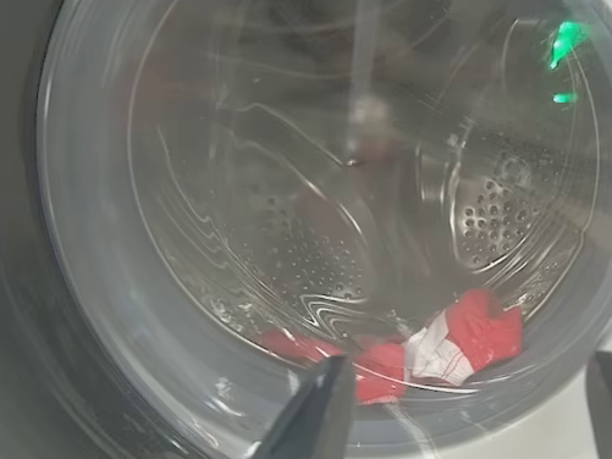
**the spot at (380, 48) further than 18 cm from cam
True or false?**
True

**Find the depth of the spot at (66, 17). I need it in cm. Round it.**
33 cm

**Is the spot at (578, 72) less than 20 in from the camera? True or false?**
True

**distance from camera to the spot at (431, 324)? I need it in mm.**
399 mm

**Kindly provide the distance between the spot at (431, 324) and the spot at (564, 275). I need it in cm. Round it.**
10 cm

